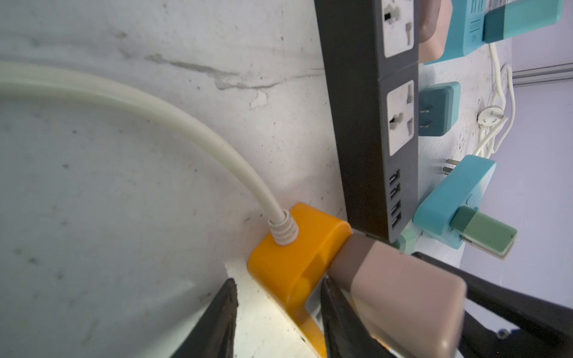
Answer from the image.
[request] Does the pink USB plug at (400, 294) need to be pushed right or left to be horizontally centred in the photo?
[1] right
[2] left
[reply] [2] left
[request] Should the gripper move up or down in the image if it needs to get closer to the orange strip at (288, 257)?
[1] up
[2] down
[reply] [1] up
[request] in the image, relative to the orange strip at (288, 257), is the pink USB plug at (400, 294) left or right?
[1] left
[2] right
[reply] [2] right
